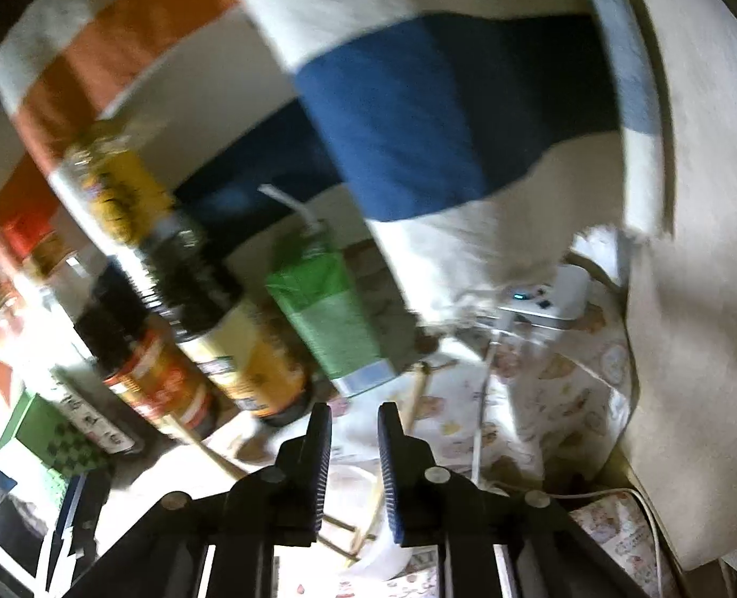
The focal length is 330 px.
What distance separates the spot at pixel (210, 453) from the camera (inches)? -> 8.1
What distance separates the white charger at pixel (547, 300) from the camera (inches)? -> 7.8
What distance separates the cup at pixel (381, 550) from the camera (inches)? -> 6.7
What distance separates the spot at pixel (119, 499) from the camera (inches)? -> 9.5
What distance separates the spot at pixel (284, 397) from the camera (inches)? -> 8.5
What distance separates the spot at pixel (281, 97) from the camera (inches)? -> 6.3
